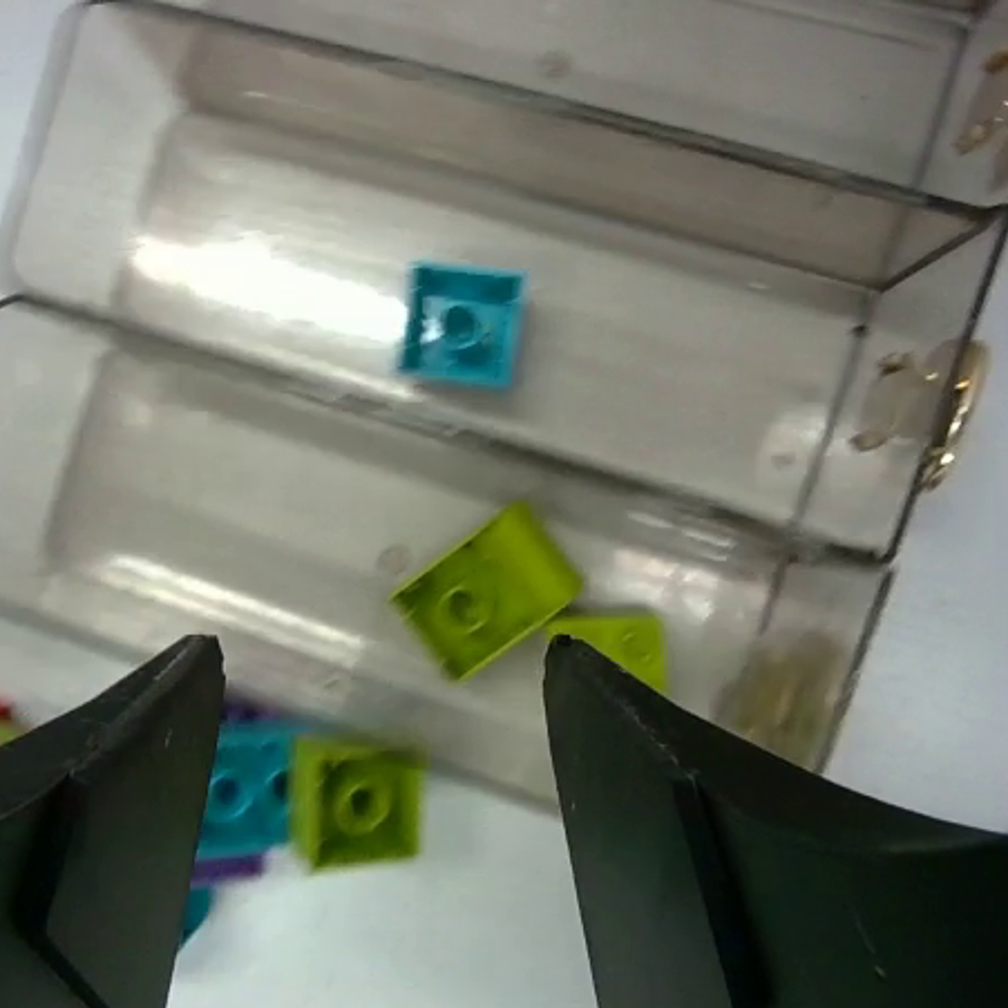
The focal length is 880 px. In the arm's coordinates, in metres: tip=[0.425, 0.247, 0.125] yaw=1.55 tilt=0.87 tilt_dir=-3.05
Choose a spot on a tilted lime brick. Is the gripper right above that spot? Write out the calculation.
Tilted lime brick: pixel (483, 588)
Going straight down, the gripper lands at: (431, 608)
Offset right in the image ≈ 0.015 m
Offset up in the image ≈ 0.005 m
Image right, in the arm's axes = (cos(yaw), sin(yaw)) = (cos(1.55), sin(1.55)) = (0.021, 1.000)
Image up, in the arm's axes = (-sin(yaw), cos(yaw)) = (-1.000, 0.021)
Move = offset right · image right + offset up · image up = 0.015 · (0.021, 1.000) + 0.005 · (-1.000, 0.021) = (-0.005, 0.015) m
New position = tip + move = (0.425, 0.247) + (-0.005, 0.015) = (0.420, 0.262) m
Length of the move = √((-0.005)² + 0.015²) = 0.016 m
Lined up (within 0.02 m)? 0.016 < 0.02, so yes
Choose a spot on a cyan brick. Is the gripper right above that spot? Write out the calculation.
Cyan brick: pixel (461, 325)
Going straight down, the gripper lands at: (431, 608)
Offset right in the image ≈ 0.009 m
Offset up in the image ≈ 0.078 m
Image right, in the arm's axes = (cos(yaw), sin(yaw)) = (cos(1.55), sin(1.55)) = (0.021, 1.000)
Image up, in the arm's axes = (-sin(yaw), cos(yaw)) = (-1.000, 0.021)
Move = offset right · image right + offset up · image up = 0.009 · (0.021, 1.000) + 0.078 · (-1.000, 0.021) = (-0.078, 0.011) m
New position = tip + move = (0.425, 0.247) + (-0.078, 0.011) = (0.347, 0.258) m
Length of the move = √((-0.078)² + 0.011²) = 0.079 m
Lined up (within 0.02 m)? 0.079 ≥ 0.02, so no
